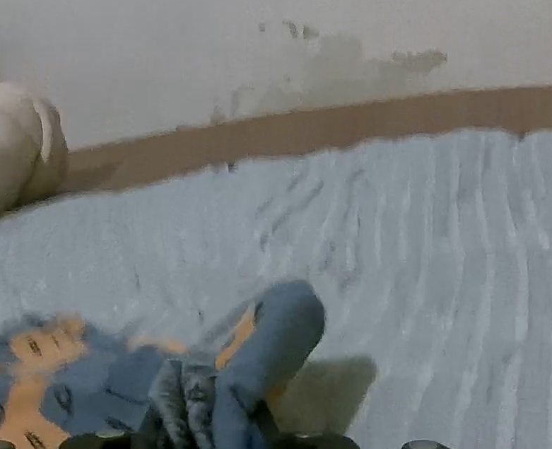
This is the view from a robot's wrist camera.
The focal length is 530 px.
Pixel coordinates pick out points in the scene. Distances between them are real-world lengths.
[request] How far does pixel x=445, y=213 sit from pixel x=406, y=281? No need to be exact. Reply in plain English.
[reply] Somewhere around 95 millimetres.
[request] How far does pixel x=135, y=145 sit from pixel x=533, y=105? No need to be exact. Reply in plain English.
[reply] Somewhere around 1058 millimetres.
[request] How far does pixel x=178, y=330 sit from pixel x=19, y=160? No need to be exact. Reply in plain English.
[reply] Somewhere around 716 millimetres.
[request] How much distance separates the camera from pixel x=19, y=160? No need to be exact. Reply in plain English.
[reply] It's roughly 867 millimetres from the lens.
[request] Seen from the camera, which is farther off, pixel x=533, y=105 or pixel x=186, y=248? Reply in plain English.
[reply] Farther: pixel x=533, y=105
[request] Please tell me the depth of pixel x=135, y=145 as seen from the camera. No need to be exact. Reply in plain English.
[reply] Roughly 1473 millimetres.
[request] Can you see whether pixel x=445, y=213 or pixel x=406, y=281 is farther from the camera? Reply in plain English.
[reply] Pixel x=445, y=213, it's more distant.
